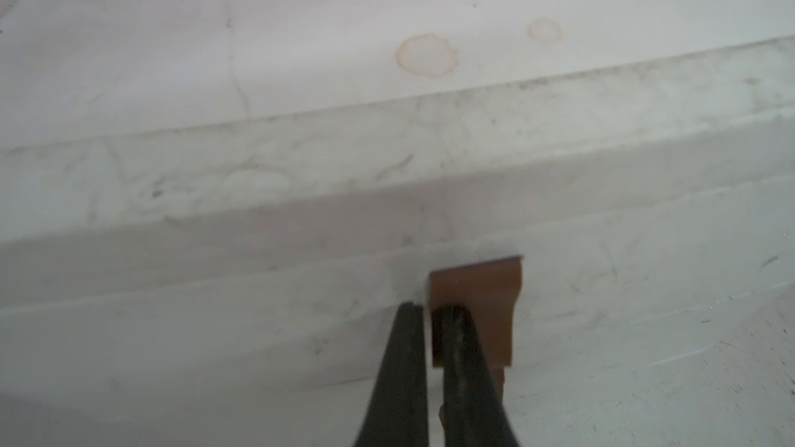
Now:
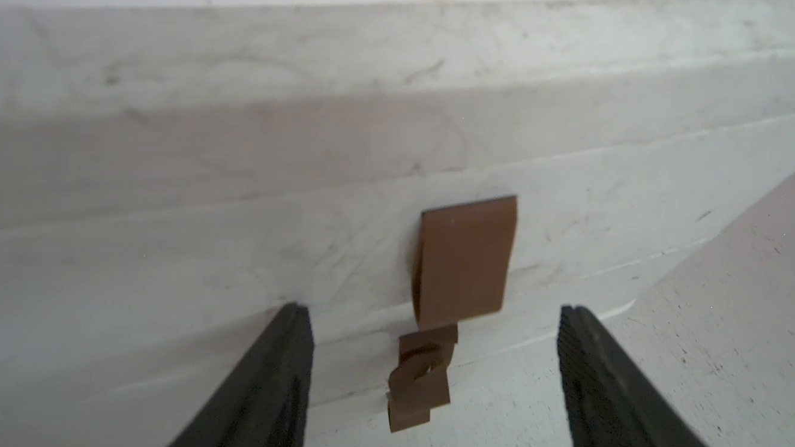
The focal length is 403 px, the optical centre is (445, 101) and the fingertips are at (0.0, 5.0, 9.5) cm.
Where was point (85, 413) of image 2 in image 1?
[199, 410]
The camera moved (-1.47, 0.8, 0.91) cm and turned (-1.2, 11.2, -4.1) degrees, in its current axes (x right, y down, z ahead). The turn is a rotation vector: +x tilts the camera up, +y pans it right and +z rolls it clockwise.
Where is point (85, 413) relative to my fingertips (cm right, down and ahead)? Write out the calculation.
Same point in image 1: (199, 410)
Lens distortion: small, but non-square pixels can throw off triangulation
Estimated depth ≈ 10.4 cm
Right of the camera ≈ -9.3 cm
Down from the camera ≈ 7.6 cm
Offset = (right, down, depth) - fingertips = (-9.3, 7.6, 10.4) - (0.0, 5.0, 9.5) = (-9.3, 2.6, 0.9) cm
Between the fingers? no
